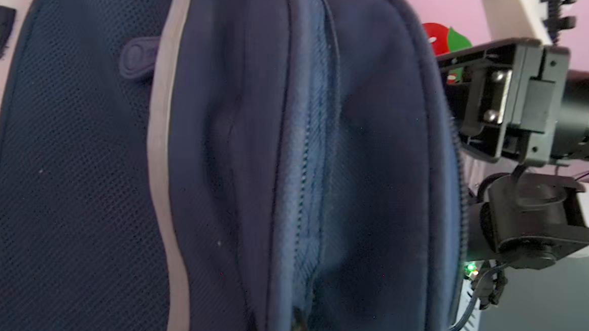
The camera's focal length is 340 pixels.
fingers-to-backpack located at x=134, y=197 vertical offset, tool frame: Up: 0.3 inches.
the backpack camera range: 5.1 inches.
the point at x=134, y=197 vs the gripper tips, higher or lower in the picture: Higher.
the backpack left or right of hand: Left.
